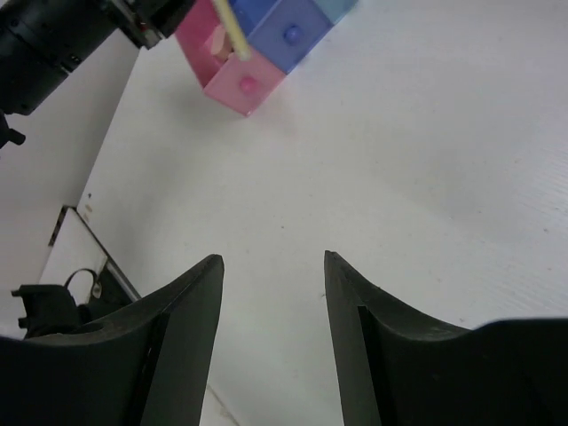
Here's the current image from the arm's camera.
depth at point (x=356, y=254) = 0.336 m
which nearer point (x=370, y=201) vs point (x=166, y=399) = Point (x=166, y=399)
point (x=495, y=132) depth estimate = 0.282 m
